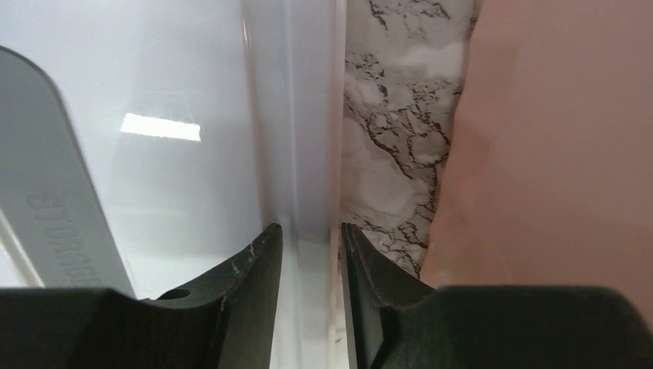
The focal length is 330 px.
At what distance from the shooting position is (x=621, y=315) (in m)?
0.034

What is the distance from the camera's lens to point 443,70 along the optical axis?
13.7 cm

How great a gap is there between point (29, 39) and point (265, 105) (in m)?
0.078

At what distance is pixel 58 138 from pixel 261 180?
7.7 centimetres

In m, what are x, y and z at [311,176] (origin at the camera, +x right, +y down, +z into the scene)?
(-0.008, -0.005, 0.149)

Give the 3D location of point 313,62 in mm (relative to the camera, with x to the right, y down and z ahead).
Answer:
(-6, -48, 127)

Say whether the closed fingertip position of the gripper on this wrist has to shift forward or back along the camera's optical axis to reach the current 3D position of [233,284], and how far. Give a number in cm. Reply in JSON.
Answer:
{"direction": "back", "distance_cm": 7.0}

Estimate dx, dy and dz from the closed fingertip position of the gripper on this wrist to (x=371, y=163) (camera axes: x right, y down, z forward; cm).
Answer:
(2.6, -3.0, 0.4)

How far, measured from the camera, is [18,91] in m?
0.114

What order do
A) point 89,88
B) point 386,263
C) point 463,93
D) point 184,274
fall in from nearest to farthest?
point 386,263
point 89,88
point 463,93
point 184,274

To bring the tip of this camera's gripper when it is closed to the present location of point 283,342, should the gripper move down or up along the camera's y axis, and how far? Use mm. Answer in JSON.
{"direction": "down", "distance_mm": 74}

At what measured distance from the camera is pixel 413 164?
0.516 feet

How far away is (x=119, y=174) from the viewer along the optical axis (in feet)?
0.440

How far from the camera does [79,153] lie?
12.7 centimetres

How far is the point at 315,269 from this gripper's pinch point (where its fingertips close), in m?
0.035

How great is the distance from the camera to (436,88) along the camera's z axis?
0.462ft

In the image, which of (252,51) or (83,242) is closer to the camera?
(252,51)

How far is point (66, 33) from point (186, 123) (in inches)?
1.78

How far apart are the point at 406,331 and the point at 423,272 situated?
0.153 metres

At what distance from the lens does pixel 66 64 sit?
0.370 feet

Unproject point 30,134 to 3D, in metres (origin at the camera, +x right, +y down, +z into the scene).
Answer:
(-0.110, -0.020, 0.121)

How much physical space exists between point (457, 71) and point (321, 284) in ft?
0.408

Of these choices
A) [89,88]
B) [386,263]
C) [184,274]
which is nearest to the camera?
[386,263]

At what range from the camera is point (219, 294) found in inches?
2.82

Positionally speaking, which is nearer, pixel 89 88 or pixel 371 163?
pixel 89 88

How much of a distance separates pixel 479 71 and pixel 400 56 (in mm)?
32

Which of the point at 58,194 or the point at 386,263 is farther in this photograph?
the point at 58,194
